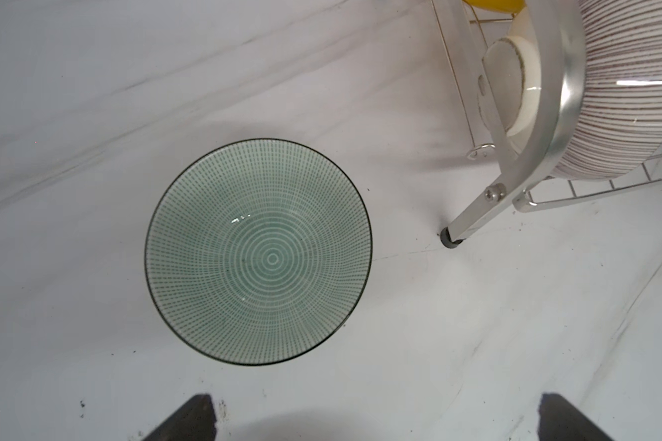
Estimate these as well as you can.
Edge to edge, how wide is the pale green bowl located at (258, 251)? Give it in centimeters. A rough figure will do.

About 11 cm.

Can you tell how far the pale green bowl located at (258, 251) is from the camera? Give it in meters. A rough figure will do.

Close to 0.22 m.

